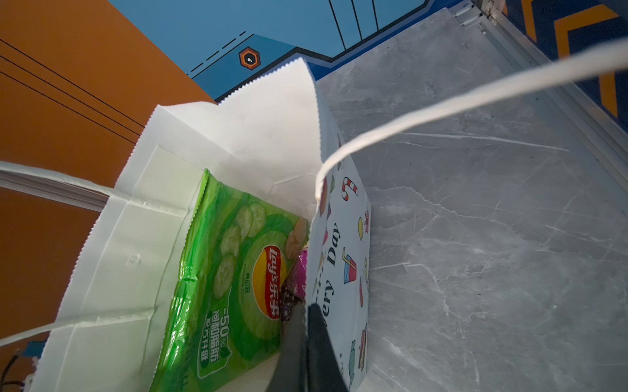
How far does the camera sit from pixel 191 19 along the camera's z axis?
39.8 centimetres

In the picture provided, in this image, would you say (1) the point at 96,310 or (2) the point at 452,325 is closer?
(1) the point at 96,310

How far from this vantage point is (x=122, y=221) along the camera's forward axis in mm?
145

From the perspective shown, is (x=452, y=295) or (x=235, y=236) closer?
(x=235, y=236)

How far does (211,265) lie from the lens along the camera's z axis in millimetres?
144

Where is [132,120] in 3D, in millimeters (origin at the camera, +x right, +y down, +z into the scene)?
(-436, -162, 552)

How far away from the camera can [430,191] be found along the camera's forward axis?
0.32 m

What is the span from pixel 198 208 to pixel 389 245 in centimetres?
27.0

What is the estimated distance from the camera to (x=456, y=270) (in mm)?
276

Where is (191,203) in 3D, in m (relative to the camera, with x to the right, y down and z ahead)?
(-0.090, 0.010, 0.174)

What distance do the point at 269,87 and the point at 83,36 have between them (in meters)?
0.51

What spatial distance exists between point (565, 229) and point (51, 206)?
3.801ft

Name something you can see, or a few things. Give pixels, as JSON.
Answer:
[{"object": "purple packet", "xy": [299, 271]}, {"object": "white cord handle", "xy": [441, 106]}]

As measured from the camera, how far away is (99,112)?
521 mm

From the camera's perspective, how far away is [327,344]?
7.1cm

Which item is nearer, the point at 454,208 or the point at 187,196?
the point at 187,196

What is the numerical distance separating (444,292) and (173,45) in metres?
0.60

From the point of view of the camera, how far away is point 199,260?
0.14 metres
